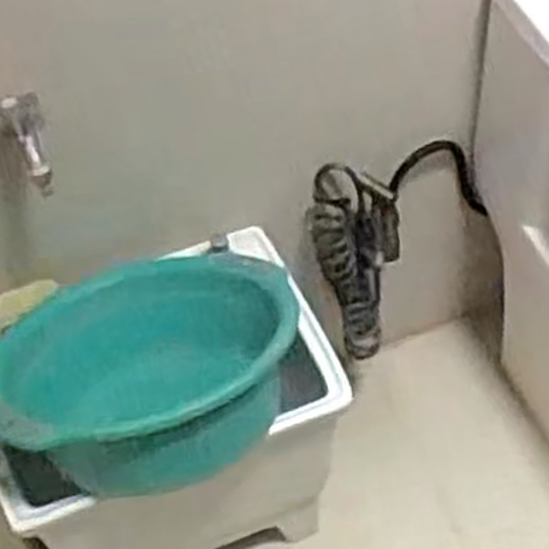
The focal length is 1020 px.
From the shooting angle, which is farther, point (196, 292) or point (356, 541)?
point (356, 541)

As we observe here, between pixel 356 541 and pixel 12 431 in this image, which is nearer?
pixel 12 431

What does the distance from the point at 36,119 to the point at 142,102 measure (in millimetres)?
149

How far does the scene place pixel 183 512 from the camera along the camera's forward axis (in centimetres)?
134.2

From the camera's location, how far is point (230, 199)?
1.28 meters

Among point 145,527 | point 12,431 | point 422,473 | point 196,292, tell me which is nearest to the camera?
point 12,431

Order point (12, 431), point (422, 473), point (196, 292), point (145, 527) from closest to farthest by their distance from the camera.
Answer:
point (12, 431) → point (196, 292) → point (145, 527) → point (422, 473)

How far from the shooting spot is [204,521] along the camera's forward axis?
1.36m

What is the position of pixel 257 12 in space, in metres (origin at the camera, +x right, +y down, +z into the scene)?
(-0.016, -0.274, 1.119)

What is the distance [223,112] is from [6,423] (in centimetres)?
43.4

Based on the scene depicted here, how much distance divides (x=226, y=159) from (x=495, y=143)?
0.35 meters

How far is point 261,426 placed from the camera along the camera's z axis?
1.08 meters

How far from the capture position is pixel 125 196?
1231mm

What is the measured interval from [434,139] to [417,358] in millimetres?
354

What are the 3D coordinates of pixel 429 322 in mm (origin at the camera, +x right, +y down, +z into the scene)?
(231, 72, 1520)

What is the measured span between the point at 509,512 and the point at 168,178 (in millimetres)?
672

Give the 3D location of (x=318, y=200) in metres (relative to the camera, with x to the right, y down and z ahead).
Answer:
(0.057, -0.092, 1.317)

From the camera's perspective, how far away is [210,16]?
110.0 cm

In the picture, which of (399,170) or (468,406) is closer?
(399,170)

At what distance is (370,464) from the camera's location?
147.2cm

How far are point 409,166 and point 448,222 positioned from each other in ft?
0.41

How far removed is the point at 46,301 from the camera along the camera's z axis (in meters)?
1.25

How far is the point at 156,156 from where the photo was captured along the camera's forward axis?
1.22 metres
